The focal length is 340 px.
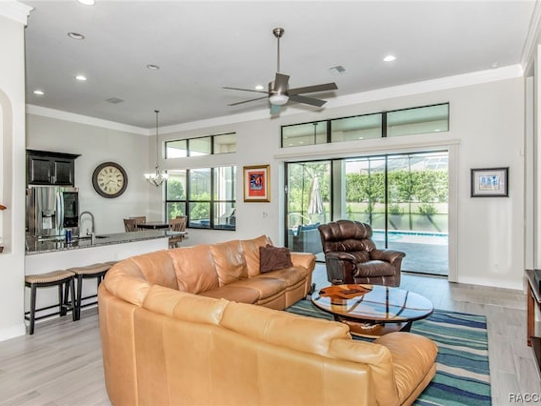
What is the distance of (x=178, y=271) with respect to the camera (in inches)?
135

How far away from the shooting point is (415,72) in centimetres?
526

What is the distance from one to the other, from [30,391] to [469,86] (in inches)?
259

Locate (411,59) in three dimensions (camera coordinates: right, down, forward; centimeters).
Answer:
(199, -202, 475)

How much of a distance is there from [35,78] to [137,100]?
172 centimetres

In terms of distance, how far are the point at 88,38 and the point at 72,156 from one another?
3.93 metres

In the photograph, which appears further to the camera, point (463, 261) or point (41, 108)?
point (41, 108)

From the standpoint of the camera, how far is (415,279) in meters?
5.74

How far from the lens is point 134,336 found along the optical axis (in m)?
1.92

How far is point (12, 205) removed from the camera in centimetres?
350

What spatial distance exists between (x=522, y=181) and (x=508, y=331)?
8.32 feet

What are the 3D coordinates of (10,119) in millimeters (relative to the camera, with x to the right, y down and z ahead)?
(-2682, -858, 3462)

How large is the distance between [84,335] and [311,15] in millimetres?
4157

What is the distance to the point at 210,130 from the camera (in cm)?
838

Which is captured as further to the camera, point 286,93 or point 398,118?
point 398,118

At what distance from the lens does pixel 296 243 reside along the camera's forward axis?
7509 mm

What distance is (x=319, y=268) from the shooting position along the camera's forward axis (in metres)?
6.73

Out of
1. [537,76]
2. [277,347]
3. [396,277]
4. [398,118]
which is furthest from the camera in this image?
[398,118]

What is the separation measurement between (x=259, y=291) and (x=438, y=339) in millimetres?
1843

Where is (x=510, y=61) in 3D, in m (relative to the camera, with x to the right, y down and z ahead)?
(3.45, -2.03, 4.85)

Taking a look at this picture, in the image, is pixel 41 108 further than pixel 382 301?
Yes

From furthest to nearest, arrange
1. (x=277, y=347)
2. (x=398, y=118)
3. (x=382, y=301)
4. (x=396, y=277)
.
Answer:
(x=398, y=118), (x=396, y=277), (x=382, y=301), (x=277, y=347)

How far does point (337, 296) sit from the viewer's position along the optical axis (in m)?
3.36
